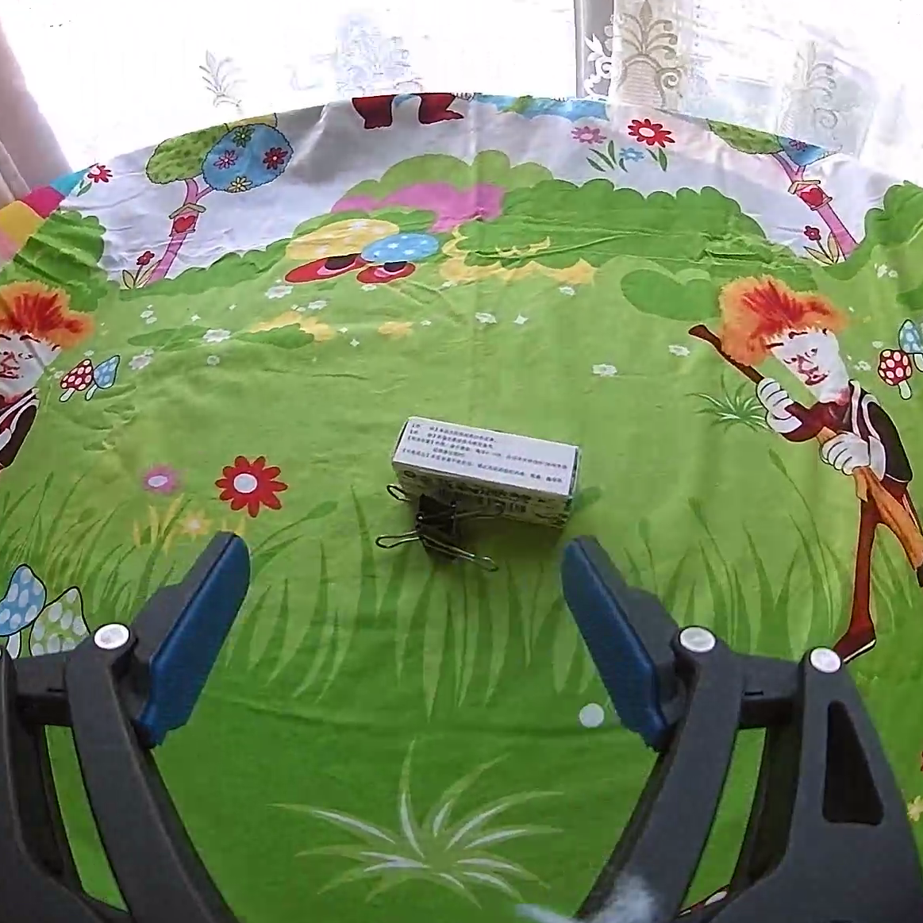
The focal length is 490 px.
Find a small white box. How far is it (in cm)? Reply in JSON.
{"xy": [454, 462], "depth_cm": 18.9}
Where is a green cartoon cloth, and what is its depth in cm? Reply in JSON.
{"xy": [780, 351], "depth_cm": 23.8}
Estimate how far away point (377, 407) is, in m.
0.257
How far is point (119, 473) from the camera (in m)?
0.252
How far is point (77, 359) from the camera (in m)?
0.331
